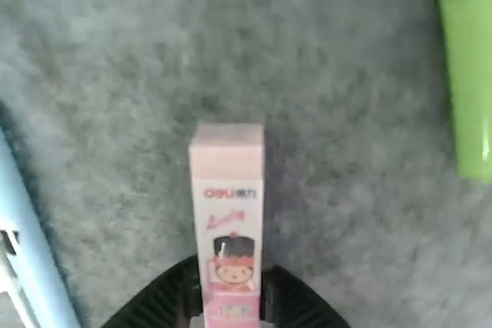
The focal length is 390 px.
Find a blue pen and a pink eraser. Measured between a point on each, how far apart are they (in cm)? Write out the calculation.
Blue pen: pixel (9, 217), depth ≈ 10.4 cm
Pink eraser: pixel (227, 224), depth ≈ 9.4 cm
Offset in the image plane ≈ 5.9 cm
Depth offset = 10.4 − 9.4 = 1.0 cm
Straight-line distance = √(offset in the image plane² + depth offset²) = √(5.9² + 1.0²) = 6.0 cm
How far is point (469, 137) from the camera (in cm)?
8.7
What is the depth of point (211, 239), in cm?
9.6
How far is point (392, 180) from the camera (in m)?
0.104
